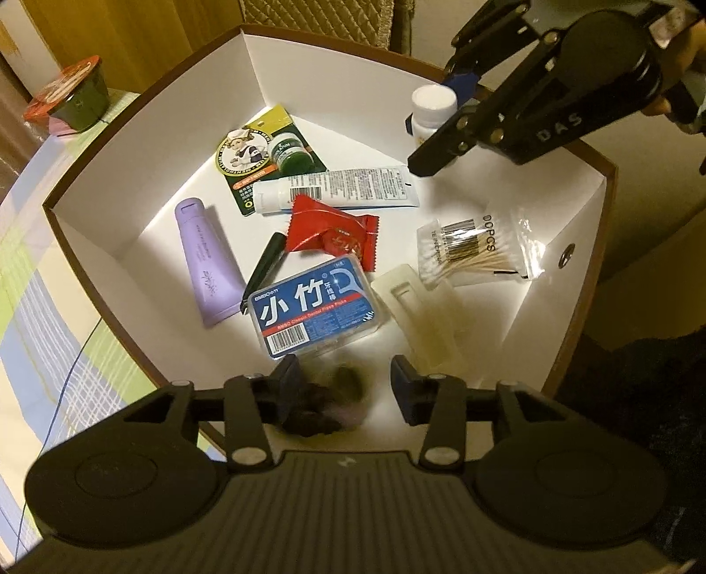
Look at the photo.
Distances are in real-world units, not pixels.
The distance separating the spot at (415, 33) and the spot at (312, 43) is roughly 510 mm.
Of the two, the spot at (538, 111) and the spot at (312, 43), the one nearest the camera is the spot at (538, 111).
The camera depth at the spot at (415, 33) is 553 mm.
